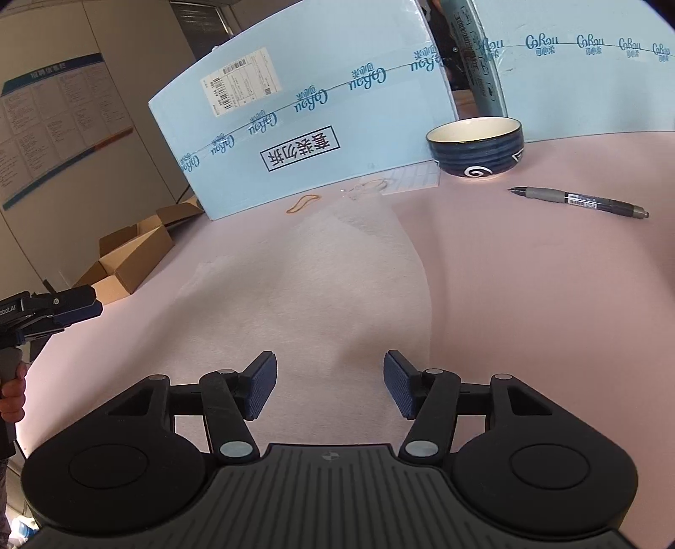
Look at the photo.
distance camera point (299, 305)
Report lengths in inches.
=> 9.8 in
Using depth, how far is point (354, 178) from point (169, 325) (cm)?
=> 32.3 cm
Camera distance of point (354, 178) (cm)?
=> 45.1 cm
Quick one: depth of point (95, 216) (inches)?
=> 59.4 in
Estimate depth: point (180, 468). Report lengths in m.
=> 0.047 m
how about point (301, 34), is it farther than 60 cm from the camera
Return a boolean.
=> false
